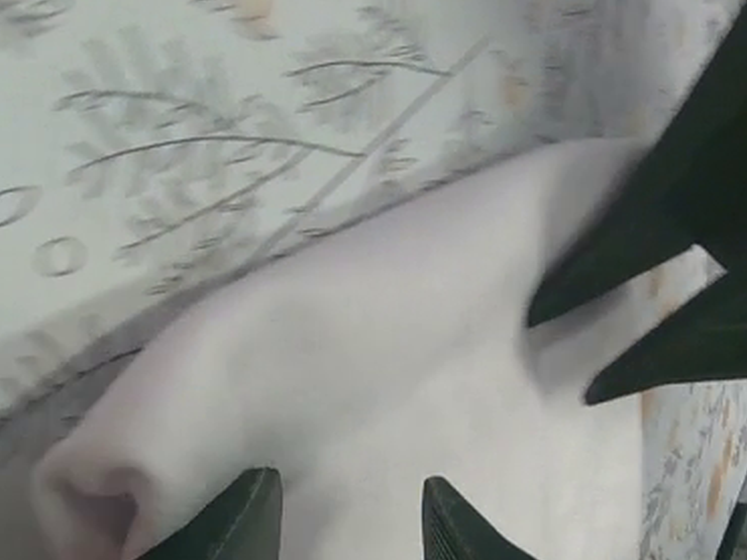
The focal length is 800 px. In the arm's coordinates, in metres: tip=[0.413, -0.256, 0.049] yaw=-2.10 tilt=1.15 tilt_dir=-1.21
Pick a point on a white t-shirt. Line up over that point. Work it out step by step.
White t-shirt: pixel (388, 346)
Spot straight below the gripper: (247, 473)
Offset right in the image ≈ 0.031 m
Offset up in the image ≈ 0.025 m
Image right, in the arm's axes = (cos(yaw), sin(yaw)) = (cos(-2.10), sin(-2.10)) = (-0.505, -0.863)
Image up, in the arm's axes = (-sin(yaw), cos(yaw)) = (0.863, -0.505)
Move = offset right × image right + offset up × image up = 0.031 × (-0.505, -0.863) + 0.025 × (0.863, -0.505) = (0.006, -0.039) m
Target = tip + move = (0.413, -0.256) + (0.006, -0.039) = (0.419, -0.295) m
Length of the move = √(0.006² + (-0.039)²) = 0.039 m
Lined up already (within 0.02 m)? 0.039 ≥ 0.02, so no
